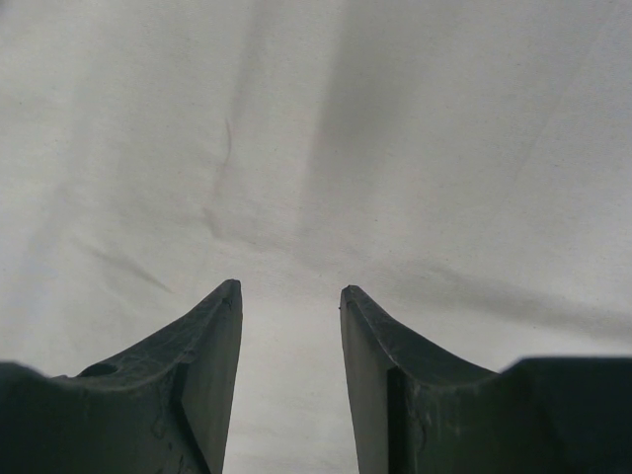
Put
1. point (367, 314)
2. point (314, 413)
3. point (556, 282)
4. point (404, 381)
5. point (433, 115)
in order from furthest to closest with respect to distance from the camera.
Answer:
point (314, 413) > point (556, 282) > point (433, 115) > point (367, 314) > point (404, 381)

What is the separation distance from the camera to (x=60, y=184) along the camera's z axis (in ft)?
0.74

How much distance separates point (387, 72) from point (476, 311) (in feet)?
0.44

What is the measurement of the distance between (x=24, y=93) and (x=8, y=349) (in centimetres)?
17.7

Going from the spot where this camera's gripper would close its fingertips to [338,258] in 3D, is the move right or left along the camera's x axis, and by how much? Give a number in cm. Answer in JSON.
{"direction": "right", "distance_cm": 2.1}

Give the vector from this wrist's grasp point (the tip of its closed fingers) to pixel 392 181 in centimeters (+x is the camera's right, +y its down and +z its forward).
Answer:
(4.6, -4.7, 6.1)

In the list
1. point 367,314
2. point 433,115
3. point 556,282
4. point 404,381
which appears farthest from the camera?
point 556,282

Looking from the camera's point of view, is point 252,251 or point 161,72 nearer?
point 161,72

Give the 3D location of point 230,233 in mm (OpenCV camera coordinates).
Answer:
(-46, -2, 229)

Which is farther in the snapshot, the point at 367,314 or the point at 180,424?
the point at 367,314

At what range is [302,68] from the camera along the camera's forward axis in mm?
193

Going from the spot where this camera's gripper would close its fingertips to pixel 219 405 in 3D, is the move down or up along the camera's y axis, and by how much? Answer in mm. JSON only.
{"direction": "down", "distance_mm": 22}

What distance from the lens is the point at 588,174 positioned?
200 millimetres

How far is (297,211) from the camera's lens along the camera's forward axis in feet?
0.72

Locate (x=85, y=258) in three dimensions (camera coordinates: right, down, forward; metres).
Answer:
(-0.135, 0.013, 0.244)

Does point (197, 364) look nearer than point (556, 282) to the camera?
Yes

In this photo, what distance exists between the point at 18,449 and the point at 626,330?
0.900 ft

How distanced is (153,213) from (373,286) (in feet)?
0.41

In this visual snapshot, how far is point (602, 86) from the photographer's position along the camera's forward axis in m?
0.19

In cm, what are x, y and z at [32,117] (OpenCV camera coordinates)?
(-14.6, -6.2, 21.3)

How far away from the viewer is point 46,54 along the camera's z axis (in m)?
0.20

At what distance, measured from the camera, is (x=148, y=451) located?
0.06 meters

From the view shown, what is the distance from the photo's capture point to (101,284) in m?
0.25

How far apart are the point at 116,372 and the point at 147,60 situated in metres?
0.17

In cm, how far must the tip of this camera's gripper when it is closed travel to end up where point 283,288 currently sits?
9.1

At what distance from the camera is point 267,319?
0.812ft

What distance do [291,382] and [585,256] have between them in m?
0.18
